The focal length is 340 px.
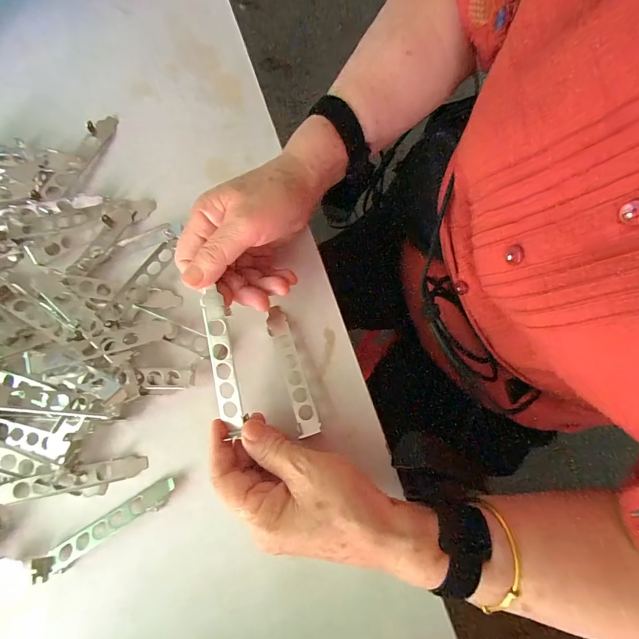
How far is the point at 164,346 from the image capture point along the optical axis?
306 millimetres

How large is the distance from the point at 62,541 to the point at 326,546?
237 mm

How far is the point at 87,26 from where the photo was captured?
37.2 cm

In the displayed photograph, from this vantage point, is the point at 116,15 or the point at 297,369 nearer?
the point at 297,369

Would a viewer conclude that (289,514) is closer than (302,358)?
Yes

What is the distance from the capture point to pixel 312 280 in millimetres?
322

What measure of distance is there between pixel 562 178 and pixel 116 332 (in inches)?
13.57

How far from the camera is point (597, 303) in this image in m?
0.188

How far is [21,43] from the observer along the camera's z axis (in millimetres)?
355

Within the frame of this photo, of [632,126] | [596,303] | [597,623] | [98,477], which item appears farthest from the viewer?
[98,477]

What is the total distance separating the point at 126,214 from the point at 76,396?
174 millimetres

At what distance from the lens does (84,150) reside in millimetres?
346

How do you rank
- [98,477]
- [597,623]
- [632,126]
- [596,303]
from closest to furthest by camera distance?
1. [632,126]
2. [596,303]
3. [597,623]
4. [98,477]

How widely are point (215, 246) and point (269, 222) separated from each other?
4.4 cm

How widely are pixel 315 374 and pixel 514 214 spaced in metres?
0.195

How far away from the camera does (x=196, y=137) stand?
35.2 cm

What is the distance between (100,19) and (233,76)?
169mm

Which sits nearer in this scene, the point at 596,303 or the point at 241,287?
the point at 596,303

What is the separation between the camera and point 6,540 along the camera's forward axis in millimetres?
287

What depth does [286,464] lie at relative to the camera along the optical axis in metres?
0.236

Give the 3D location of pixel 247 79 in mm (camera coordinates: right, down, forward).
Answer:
(-75, -251, 355)

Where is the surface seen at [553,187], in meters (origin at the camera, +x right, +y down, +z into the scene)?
(0.136, -0.076, 0.196)

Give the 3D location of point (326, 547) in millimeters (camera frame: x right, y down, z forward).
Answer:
(4, 140, 209)
